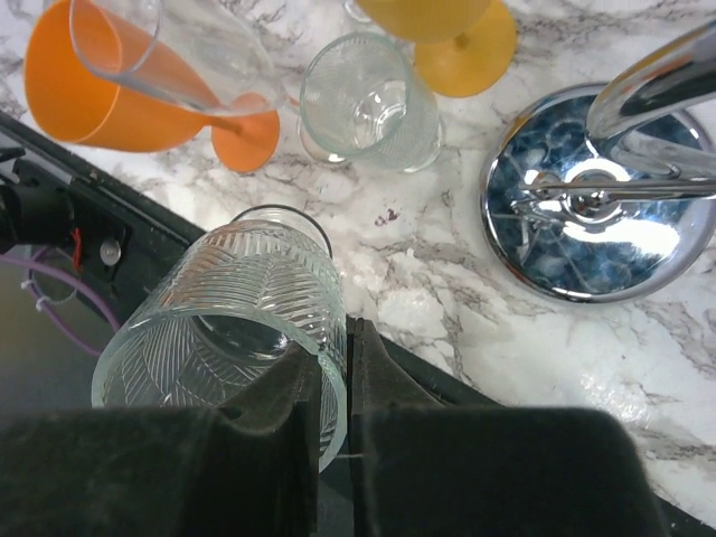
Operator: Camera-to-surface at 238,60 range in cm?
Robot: 22.8
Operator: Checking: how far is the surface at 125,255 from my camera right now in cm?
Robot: 47.5
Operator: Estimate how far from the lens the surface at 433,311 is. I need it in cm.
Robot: 35.2
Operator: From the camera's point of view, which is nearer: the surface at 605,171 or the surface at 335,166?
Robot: surface at 605,171
